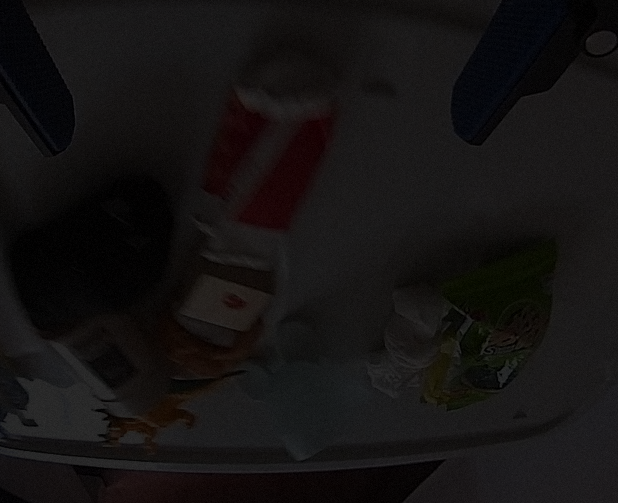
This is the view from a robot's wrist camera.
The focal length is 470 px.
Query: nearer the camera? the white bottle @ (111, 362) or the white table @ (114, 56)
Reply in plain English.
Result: When the white bottle @ (111, 362) and the white table @ (114, 56) are compared by distance to the camera, the closer is the white table.
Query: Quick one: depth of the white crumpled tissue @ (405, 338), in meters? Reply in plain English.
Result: The white crumpled tissue @ (405, 338) sits 0.271 m from the camera.
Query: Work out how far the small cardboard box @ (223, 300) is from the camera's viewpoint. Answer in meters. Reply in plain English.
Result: The small cardboard box @ (223, 300) has a depth from the camera of 0.215 m.
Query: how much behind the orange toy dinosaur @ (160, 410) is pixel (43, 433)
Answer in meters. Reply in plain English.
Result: The extra depth of pixel (43, 433) over the orange toy dinosaur @ (160, 410) is 0.069 m.
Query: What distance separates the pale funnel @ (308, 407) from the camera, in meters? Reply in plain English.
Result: The scene depth at the pale funnel @ (308, 407) is 0.260 m.
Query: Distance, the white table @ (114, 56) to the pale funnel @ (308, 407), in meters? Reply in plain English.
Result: The white table @ (114, 56) and the pale funnel @ (308, 407) sit about 0.207 m from each other.
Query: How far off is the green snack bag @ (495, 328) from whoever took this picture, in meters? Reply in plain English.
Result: The estimated depth of the green snack bag @ (495, 328) from the camera is 0.245 m.
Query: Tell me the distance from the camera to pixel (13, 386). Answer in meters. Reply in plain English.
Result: The z-distance from the camera to pixel (13, 386) is 0.259 m.
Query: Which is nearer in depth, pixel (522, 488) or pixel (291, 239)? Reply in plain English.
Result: Measured from the camera, the closer of pixel (522, 488) and pixel (291, 239) is pixel (291, 239).
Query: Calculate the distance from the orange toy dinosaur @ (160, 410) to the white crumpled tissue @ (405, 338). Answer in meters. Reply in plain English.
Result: The 3D distance between the orange toy dinosaur @ (160, 410) and the white crumpled tissue @ (405, 338) comes to 0.154 m.
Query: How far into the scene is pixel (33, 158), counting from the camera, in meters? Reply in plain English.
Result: The z-distance from the camera to pixel (33, 158) is 0.180 m.
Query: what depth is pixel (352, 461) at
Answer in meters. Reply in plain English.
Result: Measured from the camera, pixel (352, 461) is 0.403 m away.
